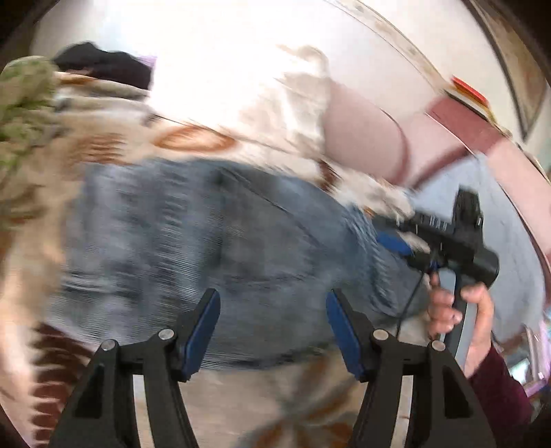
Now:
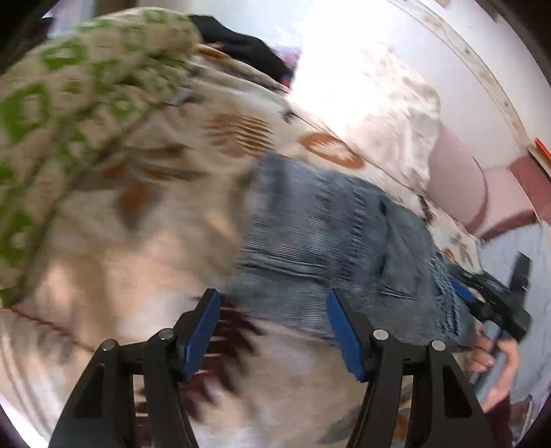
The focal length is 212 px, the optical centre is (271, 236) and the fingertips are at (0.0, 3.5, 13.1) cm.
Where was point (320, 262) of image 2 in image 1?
[124, 270]
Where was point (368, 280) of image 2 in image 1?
[196, 275]
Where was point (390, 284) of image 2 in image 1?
[246, 271]
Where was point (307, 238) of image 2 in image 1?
[110, 246]
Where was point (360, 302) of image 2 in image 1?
[197, 305]
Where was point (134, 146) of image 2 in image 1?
[5, 199]
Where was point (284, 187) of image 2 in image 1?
[94, 197]
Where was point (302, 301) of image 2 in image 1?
[105, 318]
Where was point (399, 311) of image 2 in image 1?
[280, 301]
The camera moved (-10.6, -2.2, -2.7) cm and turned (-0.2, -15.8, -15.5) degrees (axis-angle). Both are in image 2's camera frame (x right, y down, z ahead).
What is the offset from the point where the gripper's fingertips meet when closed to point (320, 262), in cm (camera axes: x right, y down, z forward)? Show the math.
In image 1: (124, 270)
Lens distortion: too large to triangulate
Estimated depth ≈ 16.8 cm
Right of the camera = (x - centre x) × depth / focal length = (320 - 271) × 16.8 / 212 = 3.9 cm
Down from the camera = (y - centre y) × depth / focal length = (262 - 236) × 16.8 / 212 = 2.1 cm
From the fingertips = (right, down, depth) - fingertips = (3.9, 2.1, 16.8) - (0.0, 3.5, 13.1) = (3.9, -1.4, 3.7) cm
Would the fingertips close on that exact spot? no
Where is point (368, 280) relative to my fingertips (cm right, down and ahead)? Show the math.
In image 1: (196, 275)
Lens distortion: too large to triangulate
Estimated depth ≈ 18.2 cm
Right of the camera ≈ 9.2 cm
Down from the camera ≈ 4.1 cm
From the fingertips = (right, down, depth) - fingertips = (9.2, 4.1, 18.2) - (0.0, 3.5, 13.1) = (9.2, 0.6, 5.1) cm
Would the fingertips close on that exact spot? no
